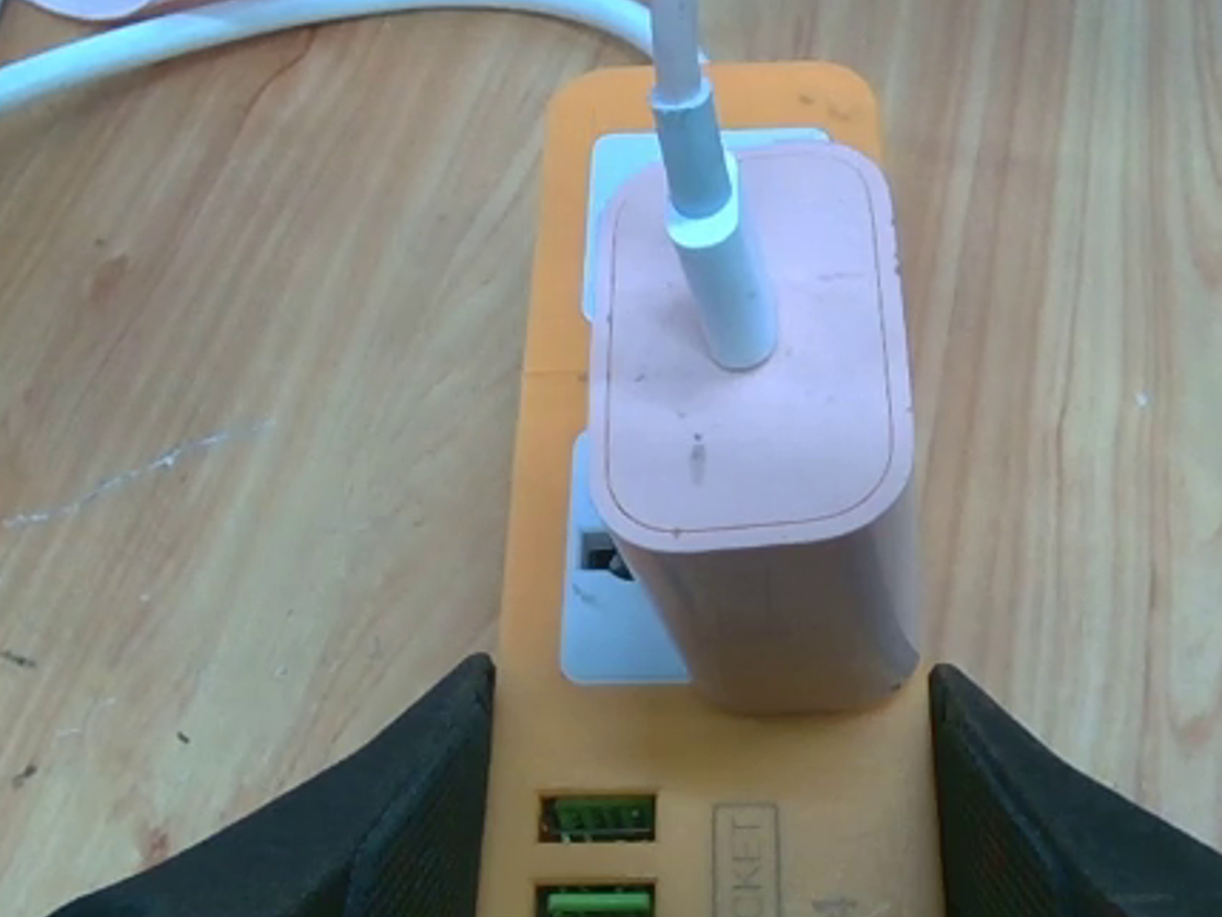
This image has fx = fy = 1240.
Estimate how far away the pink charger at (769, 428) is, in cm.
10.2
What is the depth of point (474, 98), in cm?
22.7
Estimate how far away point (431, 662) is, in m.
0.175
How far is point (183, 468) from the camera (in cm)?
19.4
